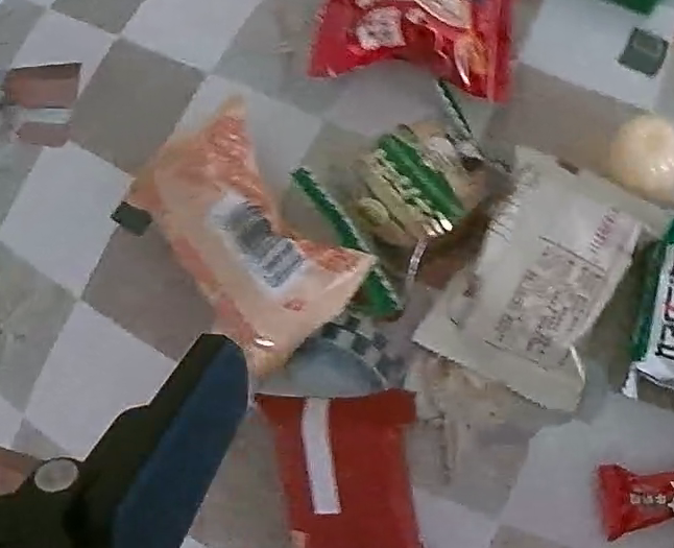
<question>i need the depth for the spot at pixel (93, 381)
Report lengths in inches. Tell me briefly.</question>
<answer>Approximately 10.4 in.</answer>
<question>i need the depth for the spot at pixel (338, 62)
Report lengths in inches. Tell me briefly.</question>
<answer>Approximately 10.0 in.</answer>
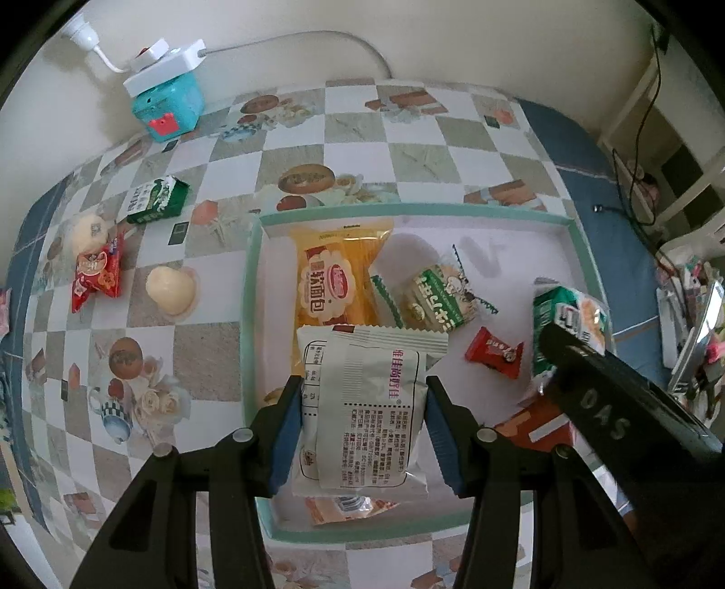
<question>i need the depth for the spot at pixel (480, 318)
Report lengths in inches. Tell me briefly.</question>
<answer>Approximately 7.9 in.</answer>
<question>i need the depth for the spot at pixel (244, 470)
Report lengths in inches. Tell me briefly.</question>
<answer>Approximately 2.6 in.</answer>
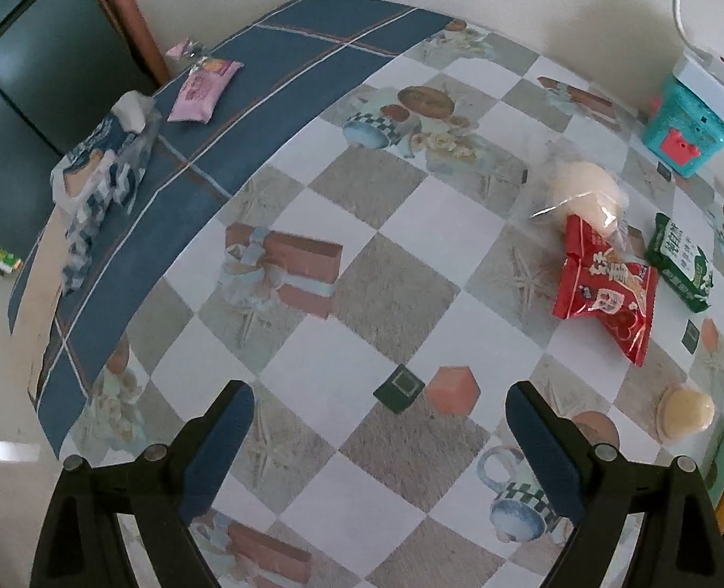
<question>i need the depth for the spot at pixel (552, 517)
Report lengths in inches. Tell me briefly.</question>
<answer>Approximately 5.7 in.</answer>
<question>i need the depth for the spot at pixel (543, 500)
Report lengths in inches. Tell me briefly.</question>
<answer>Approximately 5.9 in.</answer>
